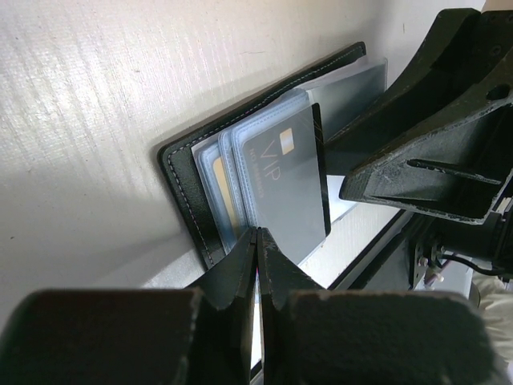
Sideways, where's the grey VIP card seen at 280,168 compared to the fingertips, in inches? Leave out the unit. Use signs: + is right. 0.5
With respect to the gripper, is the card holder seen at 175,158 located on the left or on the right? left
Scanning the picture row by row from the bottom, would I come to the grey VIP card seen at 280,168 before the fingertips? no
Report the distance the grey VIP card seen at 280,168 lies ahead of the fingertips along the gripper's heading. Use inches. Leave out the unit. 0.8
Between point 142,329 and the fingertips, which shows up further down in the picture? point 142,329
